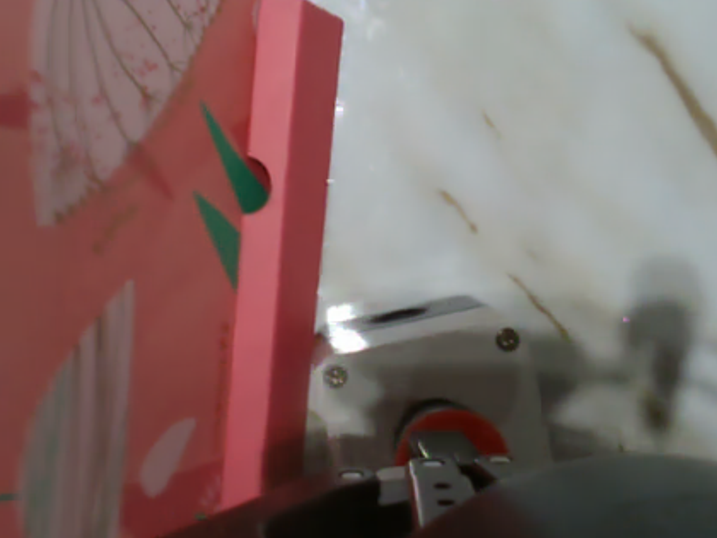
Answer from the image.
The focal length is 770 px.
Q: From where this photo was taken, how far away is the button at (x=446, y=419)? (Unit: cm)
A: It's roughly 21.8 cm from the lens.
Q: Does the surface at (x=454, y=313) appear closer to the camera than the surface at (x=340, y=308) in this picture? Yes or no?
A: Yes.
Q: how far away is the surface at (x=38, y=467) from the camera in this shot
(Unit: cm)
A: I'd estimate 19.9 cm.
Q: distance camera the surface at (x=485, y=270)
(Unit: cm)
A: I'd estimate 31.7 cm.
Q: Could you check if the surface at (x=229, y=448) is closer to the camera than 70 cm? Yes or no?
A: Yes.
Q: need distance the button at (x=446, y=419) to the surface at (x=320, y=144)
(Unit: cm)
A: 12.5 cm
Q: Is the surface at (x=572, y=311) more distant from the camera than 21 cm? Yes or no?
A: Yes.
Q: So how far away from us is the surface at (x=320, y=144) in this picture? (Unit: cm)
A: 29.5 cm or so.
